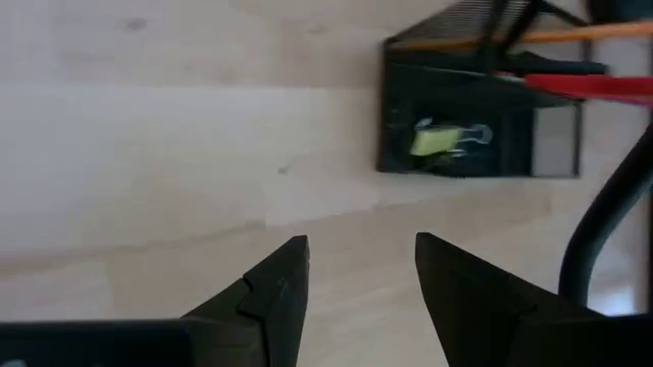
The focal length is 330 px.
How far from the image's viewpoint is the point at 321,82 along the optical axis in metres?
0.235

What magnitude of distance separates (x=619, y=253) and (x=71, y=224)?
656 millimetres

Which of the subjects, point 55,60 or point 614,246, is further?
point 614,246

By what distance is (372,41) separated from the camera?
25.6cm

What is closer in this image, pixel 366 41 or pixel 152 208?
pixel 152 208

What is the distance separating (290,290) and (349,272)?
0.184 meters

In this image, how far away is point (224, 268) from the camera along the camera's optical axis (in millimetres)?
209

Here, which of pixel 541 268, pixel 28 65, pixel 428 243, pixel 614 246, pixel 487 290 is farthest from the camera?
pixel 614 246

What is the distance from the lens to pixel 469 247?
32.4cm

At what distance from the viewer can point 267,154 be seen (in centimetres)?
21.9

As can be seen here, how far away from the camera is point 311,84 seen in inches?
9.13

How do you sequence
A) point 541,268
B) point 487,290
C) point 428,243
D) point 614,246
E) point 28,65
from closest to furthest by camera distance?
point 487,290 → point 428,243 → point 28,65 → point 541,268 → point 614,246

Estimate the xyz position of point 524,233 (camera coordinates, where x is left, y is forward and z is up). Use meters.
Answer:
(-0.220, 0.369, -0.053)

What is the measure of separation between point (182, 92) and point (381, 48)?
0.153 m

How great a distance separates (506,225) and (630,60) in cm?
35.4

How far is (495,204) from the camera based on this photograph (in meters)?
0.340

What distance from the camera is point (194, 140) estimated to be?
0.645 ft

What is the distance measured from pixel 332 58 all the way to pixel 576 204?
386 millimetres

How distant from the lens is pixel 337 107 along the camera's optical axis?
24.3 cm

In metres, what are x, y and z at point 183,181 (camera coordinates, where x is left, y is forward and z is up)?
(0.086, 0.195, 0.003)

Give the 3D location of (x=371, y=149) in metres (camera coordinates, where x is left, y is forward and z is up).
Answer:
(-0.034, 0.260, 0.029)

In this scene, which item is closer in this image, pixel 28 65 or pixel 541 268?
pixel 28 65

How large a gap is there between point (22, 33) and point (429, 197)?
284 millimetres
